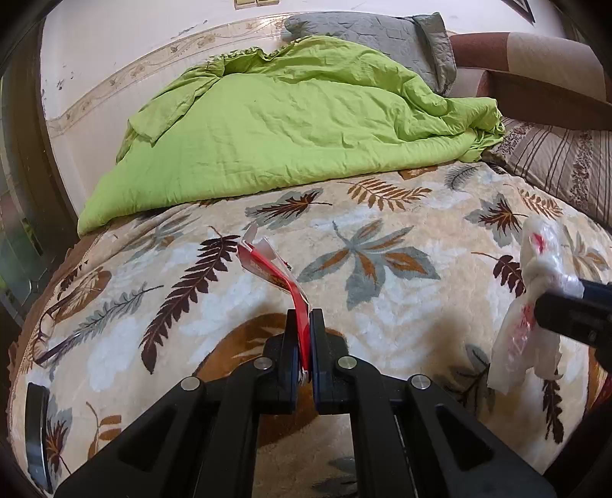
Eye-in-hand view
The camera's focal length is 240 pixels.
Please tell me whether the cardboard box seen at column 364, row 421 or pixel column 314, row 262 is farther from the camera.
Not visible
How far into the scene is the leaf-patterned blanket seen at column 382, row 214, counting from the camera, in inches? Digits only.
13.5
Let me check the distance from pixel column 474, row 372 to pixel column 393, row 301. (in inches) Digits only.
4.1
Find the rumpled green quilt and give the pixel.
column 290, row 126
From this vantage point, how far off is pixel column 306, row 446, in inches? Digits only.
4.5
